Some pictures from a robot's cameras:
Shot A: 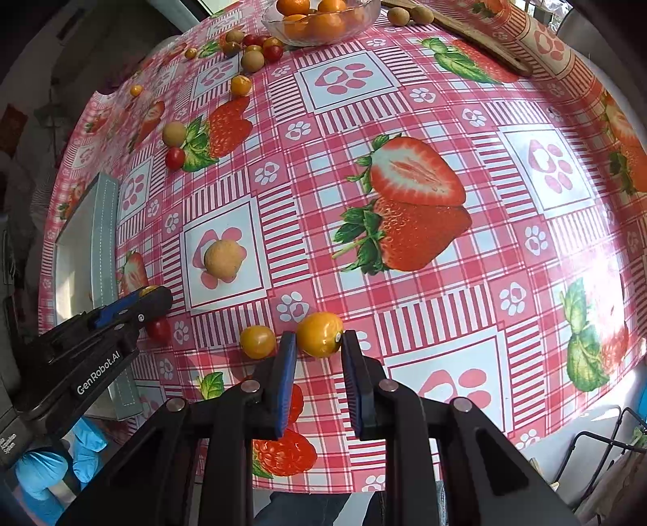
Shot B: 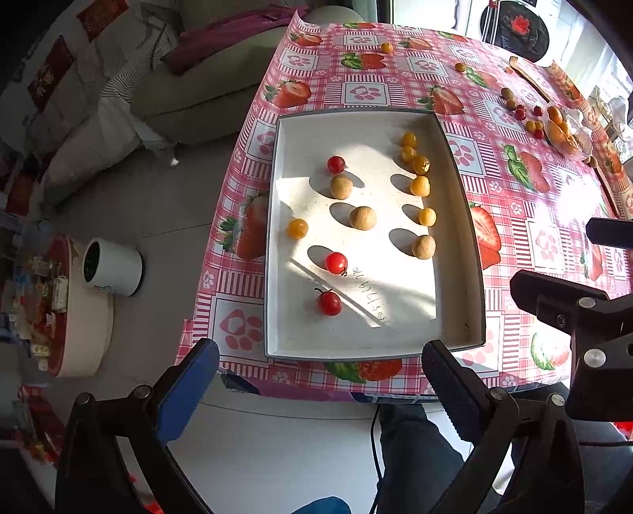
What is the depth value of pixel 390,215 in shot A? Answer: 13.3 centimetres
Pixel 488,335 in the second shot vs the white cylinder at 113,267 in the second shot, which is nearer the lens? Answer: Pixel 488,335 in the second shot
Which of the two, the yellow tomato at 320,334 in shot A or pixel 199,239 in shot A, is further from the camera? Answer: Pixel 199,239 in shot A
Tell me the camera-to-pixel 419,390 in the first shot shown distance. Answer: 11.7 centimetres
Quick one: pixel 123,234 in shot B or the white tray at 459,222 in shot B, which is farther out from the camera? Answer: Pixel 123,234 in shot B
